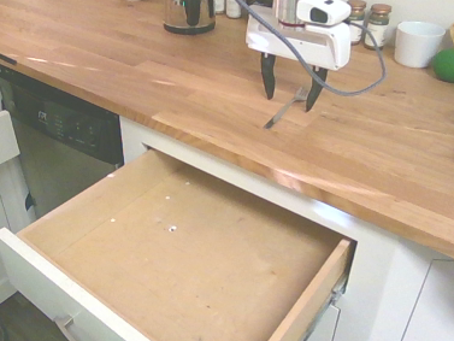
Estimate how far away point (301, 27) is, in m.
0.80
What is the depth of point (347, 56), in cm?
78.6
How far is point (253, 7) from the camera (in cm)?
87.6
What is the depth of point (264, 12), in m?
0.85
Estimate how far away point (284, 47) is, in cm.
84.5
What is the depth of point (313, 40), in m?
0.80
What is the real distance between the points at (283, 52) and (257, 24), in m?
0.07
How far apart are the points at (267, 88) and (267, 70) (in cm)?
3.7
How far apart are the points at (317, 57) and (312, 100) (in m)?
0.09
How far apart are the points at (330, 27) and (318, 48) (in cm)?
4.8
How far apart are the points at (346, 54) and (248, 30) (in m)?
0.19
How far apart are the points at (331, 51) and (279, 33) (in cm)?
10.5
